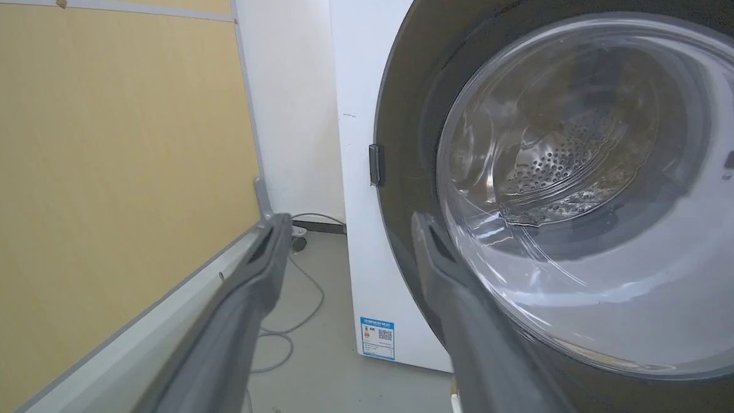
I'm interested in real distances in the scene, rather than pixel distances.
From the point at x=614, y=66 to the point at x=134, y=98 it is 884 mm.
In terms of distance to the camera, between the point at x=134, y=98 and the point at x=694, y=118 the larger belongs to the point at x=134, y=98.
Along the camera's viewing axis, the point at x=614, y=66 is 353 mm out.
Relative to the camera, the point at x=338, y=377 sits at a depth of 657 mm.
Measured from the camera, the point at x=204, y=204 is 907 mm away.
The segment joining the point at x=338, y=377 and the point at x=694, y=118 has a length of 723 mm.
Along the camera's viewing axis, the point at x=316, y=193 is 1156 mm out.
